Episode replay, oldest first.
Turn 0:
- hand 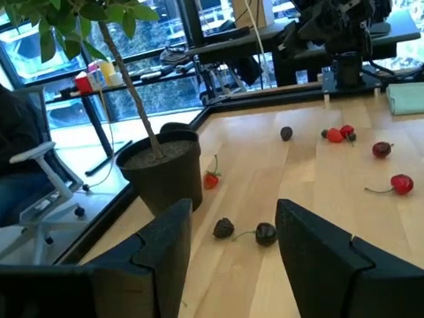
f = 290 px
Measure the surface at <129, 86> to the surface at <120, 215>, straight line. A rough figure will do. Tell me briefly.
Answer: I get 204 mm.
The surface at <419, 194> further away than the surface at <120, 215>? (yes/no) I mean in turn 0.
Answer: No.
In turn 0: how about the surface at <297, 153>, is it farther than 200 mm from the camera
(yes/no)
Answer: Yes.
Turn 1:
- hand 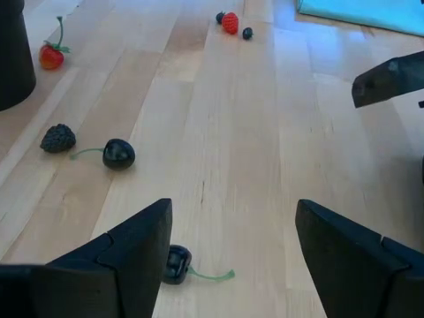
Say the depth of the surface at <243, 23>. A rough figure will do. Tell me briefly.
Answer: Roughly 416 mm.
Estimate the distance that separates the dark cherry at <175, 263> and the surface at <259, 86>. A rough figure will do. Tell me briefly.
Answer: approx 225 mm
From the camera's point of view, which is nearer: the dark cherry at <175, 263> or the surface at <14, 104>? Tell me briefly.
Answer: It's the dark cherry at <175, 263>.
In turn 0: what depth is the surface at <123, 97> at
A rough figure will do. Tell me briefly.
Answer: Somewhere near 3328 mm.
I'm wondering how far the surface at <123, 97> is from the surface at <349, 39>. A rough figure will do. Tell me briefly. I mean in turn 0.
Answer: roughly 3065 mm
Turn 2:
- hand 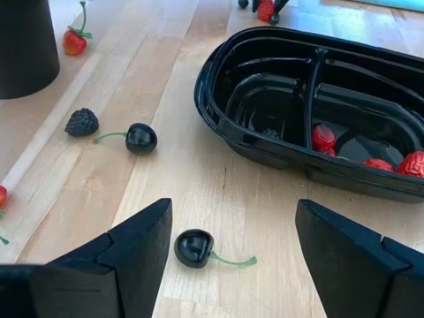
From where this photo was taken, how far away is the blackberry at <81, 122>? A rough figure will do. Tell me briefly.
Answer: It's roughly 237 mm from the lens.
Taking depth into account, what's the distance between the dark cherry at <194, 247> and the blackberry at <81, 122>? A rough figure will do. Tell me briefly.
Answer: Best guess: 143 mm.
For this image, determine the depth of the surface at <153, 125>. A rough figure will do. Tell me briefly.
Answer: Approximately 261 mm.
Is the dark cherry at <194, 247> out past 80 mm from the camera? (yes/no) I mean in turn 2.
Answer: Yes.
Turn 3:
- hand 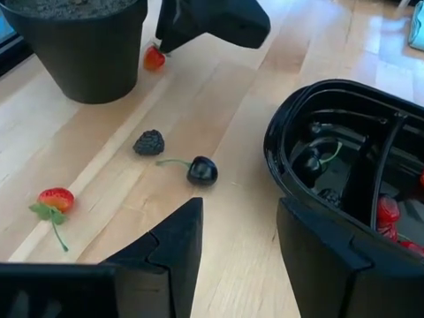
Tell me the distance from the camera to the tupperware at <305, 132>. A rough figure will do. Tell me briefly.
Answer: Depth: 280 mm.
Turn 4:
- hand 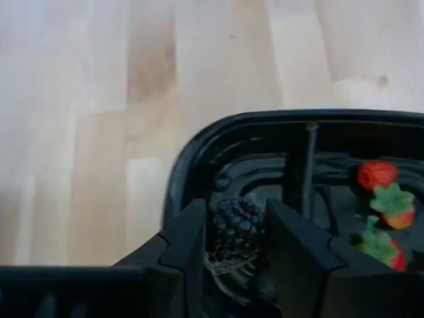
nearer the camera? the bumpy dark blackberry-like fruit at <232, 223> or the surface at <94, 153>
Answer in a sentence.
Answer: The closer one is the bumpy dark blackberry-like fruit at <232, 223>.
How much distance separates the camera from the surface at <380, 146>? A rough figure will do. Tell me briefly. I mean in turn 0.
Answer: I'd estimate 416 mm.
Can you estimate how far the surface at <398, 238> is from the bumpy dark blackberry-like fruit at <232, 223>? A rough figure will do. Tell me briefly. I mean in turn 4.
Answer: That's roughly 176 mm.
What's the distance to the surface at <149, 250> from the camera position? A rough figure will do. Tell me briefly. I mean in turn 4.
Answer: 66 mm, roughly.
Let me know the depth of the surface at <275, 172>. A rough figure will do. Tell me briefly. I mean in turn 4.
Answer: The surface at <275, 172> sits about 227 mm away.
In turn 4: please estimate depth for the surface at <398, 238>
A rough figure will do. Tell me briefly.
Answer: Estimated at 209 mm.
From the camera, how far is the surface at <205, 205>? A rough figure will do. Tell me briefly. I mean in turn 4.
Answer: The surface at <205, 205> sits about 98 mm away.
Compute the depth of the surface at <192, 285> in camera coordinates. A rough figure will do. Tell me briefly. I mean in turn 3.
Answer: About 92 mm from the camera.
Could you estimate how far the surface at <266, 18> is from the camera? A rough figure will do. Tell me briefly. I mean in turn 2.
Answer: Roughly 381 mm from the viewpoint.
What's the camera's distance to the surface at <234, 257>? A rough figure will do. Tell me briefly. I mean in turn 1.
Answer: I'd say 202 mm.
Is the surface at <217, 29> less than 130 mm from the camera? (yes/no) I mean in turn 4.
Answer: No.
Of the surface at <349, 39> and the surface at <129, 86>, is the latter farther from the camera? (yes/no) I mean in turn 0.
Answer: No.
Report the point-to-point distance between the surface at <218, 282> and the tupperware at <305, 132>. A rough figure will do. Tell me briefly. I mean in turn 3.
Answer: That's roughly 162 mm.
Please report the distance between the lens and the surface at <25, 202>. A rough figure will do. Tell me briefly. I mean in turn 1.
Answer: 210 mm or so.
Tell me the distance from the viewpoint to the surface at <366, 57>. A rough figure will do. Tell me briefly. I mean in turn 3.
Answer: Roughly 390 mm from the viewpoint.
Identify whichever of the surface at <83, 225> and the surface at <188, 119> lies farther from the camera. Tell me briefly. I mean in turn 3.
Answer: The more distant is the surface at <188, 119>.
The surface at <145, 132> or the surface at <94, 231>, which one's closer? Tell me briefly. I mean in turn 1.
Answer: The surface at <94, 231> is closer.
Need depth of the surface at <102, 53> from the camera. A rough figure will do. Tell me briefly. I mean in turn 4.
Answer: I'd say 277 mm.
